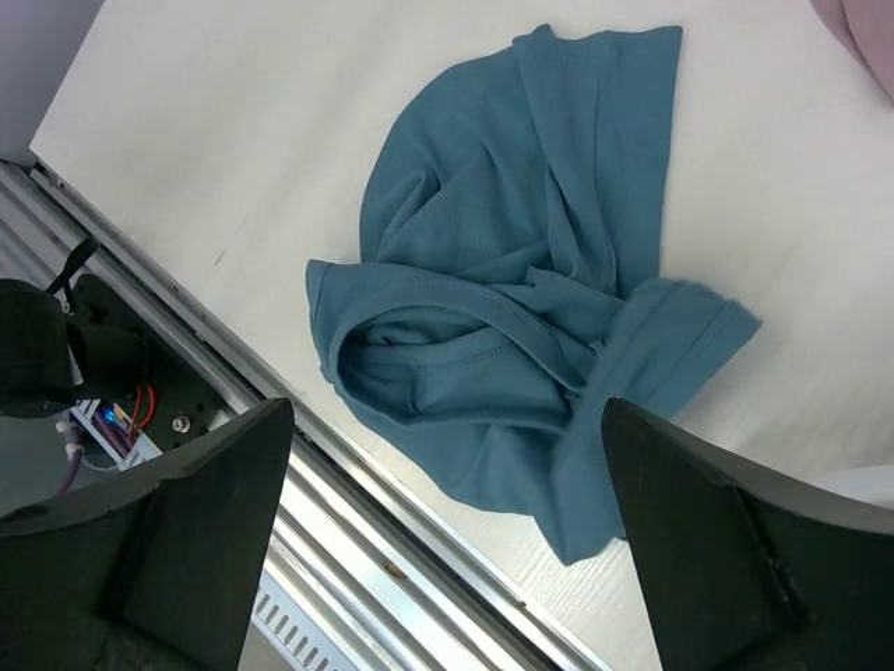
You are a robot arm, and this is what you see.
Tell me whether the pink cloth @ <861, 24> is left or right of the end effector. right
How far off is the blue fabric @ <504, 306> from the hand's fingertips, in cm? 18.7cm
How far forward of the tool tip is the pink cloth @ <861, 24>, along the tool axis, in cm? 25.1cm
